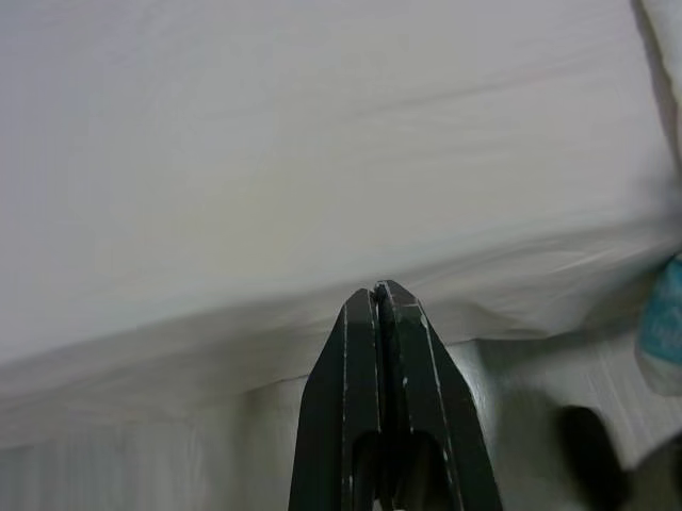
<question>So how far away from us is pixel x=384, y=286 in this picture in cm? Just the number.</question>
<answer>9.8</answer>
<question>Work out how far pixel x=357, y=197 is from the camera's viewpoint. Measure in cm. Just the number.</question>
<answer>30.3</answer>
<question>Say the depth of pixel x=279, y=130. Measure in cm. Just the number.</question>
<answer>33.2</answer>
